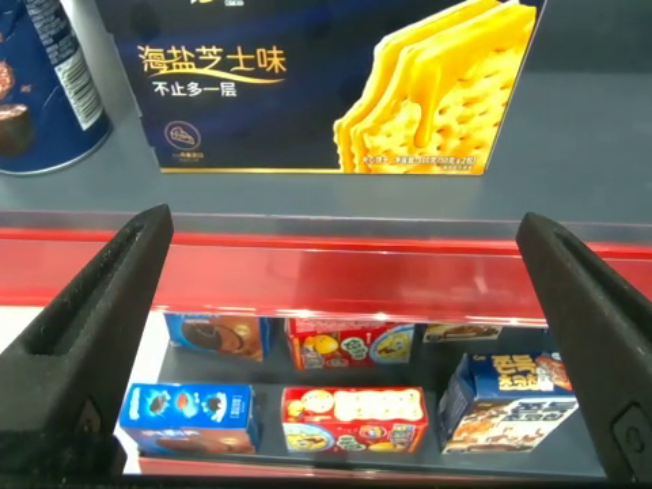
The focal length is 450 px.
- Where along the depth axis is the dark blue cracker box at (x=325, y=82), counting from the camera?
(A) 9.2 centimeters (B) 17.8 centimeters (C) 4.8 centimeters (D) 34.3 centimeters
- B
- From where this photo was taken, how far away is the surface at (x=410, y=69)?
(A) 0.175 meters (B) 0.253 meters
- A
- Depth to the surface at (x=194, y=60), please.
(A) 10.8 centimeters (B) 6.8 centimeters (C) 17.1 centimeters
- C
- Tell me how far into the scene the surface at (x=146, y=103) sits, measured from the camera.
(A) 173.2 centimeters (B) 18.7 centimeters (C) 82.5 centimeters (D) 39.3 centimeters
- B
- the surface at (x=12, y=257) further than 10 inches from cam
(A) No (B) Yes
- A
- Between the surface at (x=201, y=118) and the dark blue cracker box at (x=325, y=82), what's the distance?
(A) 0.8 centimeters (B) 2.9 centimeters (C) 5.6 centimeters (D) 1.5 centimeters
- C
